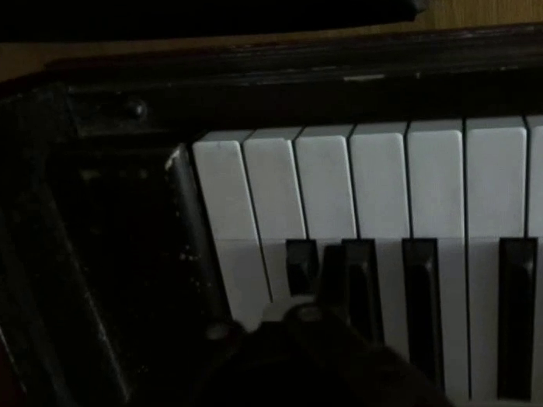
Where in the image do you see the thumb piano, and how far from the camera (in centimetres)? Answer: Thumb piano not found
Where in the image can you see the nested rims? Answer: No nested rims in this image
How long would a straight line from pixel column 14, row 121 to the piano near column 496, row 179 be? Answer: Roughly 20 centimeters
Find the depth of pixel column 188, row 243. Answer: Roughly 26 centimeters
